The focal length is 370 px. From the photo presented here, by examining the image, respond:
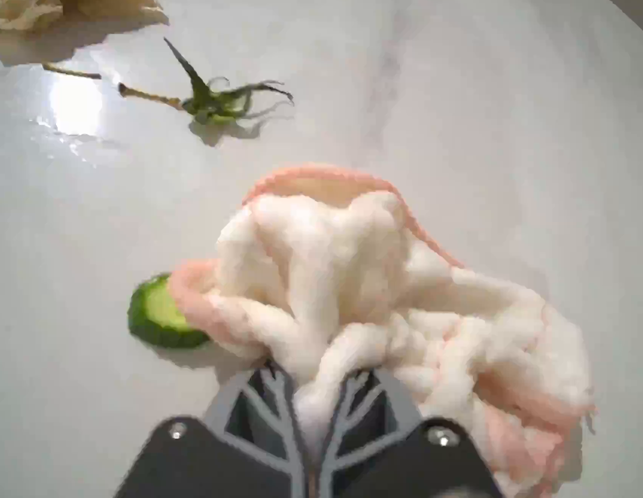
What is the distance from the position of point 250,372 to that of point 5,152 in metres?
0.128

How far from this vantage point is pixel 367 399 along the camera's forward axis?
85mm

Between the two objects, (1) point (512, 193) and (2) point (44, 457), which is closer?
(2) point (44, 457)

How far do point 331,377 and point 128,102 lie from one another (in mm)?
139

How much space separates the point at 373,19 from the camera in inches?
8.88

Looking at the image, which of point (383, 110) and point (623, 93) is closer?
point (383, 110)

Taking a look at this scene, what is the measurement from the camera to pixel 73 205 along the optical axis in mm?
122

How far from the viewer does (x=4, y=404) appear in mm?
90

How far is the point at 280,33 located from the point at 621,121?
0.272 metres

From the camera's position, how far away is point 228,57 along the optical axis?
0.575 feet

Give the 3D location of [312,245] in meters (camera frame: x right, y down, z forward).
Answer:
(-0.002, -0.001, 0.095)

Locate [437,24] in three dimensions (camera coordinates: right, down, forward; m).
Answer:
(0.081, -0.157, 0.245)

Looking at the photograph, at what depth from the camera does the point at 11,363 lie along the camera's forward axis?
9.6cm

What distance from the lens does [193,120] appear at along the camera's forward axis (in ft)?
0.500

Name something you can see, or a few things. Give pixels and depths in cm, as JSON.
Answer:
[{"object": "green stem", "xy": [213, 102], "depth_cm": 15.3}, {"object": "cucumber slice", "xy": [161, 313], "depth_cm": 10.5}, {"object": "white cloth", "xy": [365, 293], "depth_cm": 10.4}]

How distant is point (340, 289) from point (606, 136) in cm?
26.4

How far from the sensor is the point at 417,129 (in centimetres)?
18.6

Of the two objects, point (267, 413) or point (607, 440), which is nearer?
point (267, 413)
